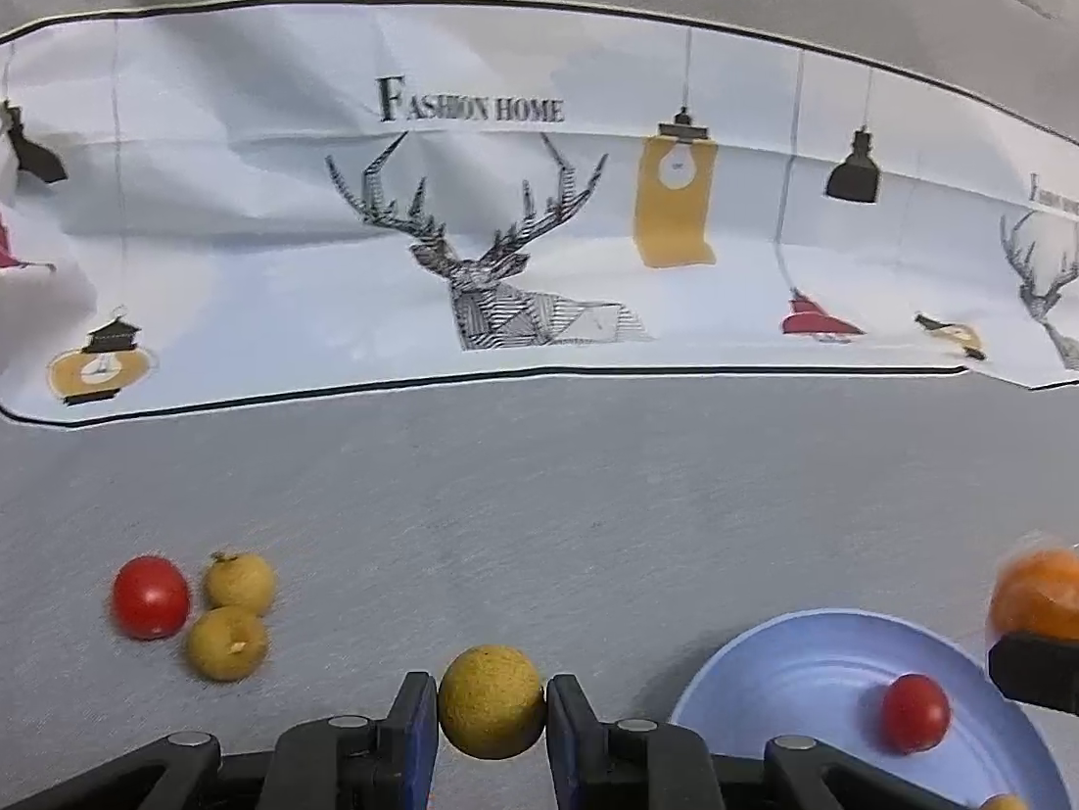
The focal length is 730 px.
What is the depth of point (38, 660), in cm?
23.9
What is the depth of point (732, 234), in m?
0.518
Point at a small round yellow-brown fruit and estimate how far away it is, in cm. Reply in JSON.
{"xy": [492, 703], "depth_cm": 14.1}
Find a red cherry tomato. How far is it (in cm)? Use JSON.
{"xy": [914, 713], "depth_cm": 25.3}
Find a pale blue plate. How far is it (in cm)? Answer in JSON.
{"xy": [790, 674], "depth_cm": 27.8}
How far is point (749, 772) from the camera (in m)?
0.096
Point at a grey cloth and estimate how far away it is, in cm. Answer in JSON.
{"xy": [516, 527], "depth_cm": 32.5}
